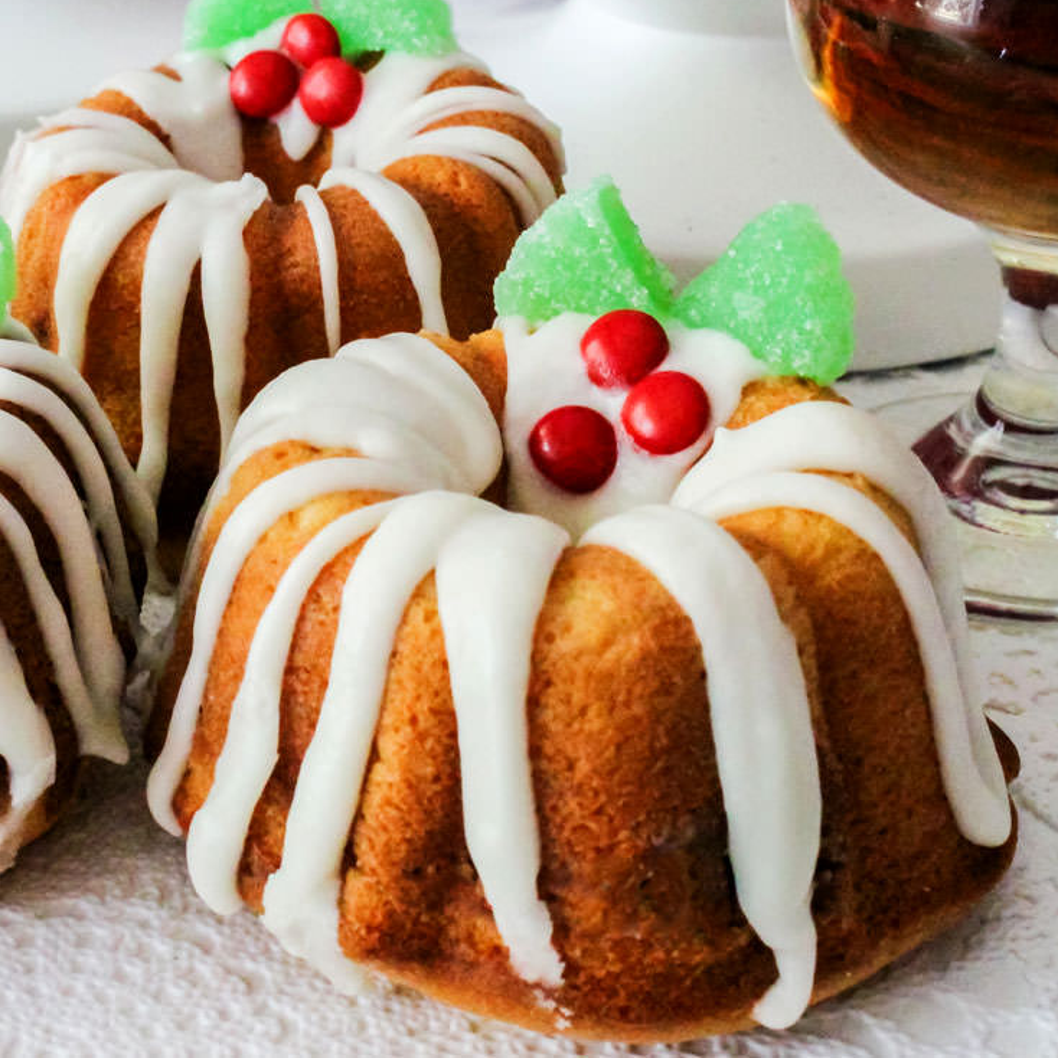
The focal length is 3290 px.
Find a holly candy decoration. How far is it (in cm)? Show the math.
Position in the image: (727, 297)
Edge pixels: (516, 251), (851, 310)
Size in the image = sqrt((851 - 516)**2 + (310 - 251)**2) = 340 px
Actual size ~ 4.2 cm
Depth = focal length * actual size / size in the image = 3290 * 4.2 / 340 = 40.6 cm
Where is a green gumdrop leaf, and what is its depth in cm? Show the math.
Position in the image: (779, 296)
Edge pixels: (730, 241), (848, 368)
Size in the image = sqrt((848 - 730)**2 + (368 - 241)**2) = 173 px
Actual size ~ 2.1 cm
Depth = focal length * actual size / size in the image = 3290 * 2.1 / 173 = 39.9 cm
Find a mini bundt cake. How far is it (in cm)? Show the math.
Position in the image: (585, 676)
Edge pixels: (190, 607), (1006, 745)
Size in the image = sqrt((1006 - 190)**2 + (745 - 607)**2) = 828 px
Actual size ~ 9.5 cm
Depth = focal length * actual size / size in the image = 3290 * 9.5 / 828 = 37.7 cm
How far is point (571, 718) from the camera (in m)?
0.366
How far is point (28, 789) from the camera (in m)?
0.394
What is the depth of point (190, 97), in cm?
48.7
